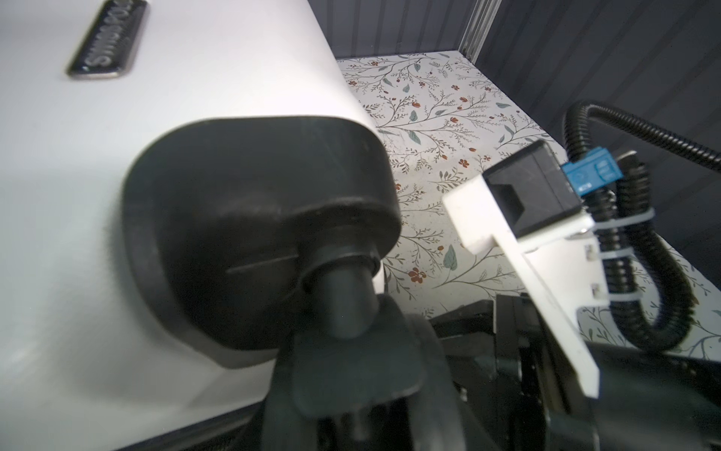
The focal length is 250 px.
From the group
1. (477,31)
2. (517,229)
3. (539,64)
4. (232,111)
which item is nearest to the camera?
(232,111)

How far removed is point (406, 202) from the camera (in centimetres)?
34.6

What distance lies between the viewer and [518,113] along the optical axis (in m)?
0.496

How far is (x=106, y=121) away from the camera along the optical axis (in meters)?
0.074

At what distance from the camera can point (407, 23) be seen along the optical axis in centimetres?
56.7

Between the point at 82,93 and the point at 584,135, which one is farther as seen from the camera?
the point at 584,135

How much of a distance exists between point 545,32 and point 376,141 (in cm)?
63.7

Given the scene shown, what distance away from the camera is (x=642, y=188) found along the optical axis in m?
0.097

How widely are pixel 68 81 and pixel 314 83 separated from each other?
0.258 ft

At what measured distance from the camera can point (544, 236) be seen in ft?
0.329

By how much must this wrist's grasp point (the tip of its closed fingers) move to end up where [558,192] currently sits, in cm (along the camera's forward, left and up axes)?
(0.3, -7.7, 6.3)

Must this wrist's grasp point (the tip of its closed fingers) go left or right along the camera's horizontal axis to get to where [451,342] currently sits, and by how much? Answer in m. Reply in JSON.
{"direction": "right", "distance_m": 0.047}

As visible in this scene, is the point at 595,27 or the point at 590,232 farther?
the point at 595,27

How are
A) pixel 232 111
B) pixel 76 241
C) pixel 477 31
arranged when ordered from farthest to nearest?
1. pixel 477 31
2. pixel 232 111
3. pixel 76 241

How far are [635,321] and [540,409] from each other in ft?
0.184

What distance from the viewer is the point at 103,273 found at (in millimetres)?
63

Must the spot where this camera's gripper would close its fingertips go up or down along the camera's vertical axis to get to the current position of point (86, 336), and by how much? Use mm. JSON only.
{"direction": "up", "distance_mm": 24}

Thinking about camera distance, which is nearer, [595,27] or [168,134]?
[168,134]

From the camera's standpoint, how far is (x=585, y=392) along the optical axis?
3.77 inches

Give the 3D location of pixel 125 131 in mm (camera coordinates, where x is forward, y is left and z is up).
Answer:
(72, 67, 25)

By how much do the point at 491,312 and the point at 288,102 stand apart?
14.4 centimetres

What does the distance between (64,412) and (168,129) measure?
8.3 cm

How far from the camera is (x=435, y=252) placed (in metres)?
0.309

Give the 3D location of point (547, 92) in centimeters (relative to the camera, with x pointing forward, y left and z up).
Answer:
(52.1, -38.5, 25.7)

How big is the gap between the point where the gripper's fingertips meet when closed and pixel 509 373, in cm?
6.5

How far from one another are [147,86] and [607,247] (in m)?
0.182

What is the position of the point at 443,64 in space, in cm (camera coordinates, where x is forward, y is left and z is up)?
(57.0, -18.6, 34.0)
